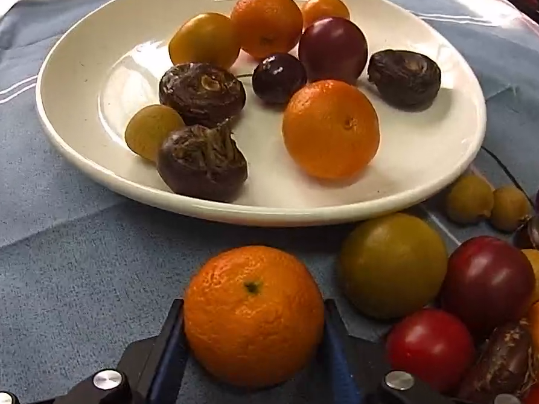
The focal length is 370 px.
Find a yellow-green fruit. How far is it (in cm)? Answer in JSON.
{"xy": [392, 261], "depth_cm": 11.4}
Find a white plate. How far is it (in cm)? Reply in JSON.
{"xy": [100, 73], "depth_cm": 20.6}
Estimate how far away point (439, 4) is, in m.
0.347
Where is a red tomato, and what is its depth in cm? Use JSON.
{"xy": [432, 346], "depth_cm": 9.9}
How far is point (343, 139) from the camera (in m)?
0.143
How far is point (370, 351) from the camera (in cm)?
9.1
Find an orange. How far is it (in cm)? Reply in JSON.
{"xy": [255, 302], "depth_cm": 10.0}
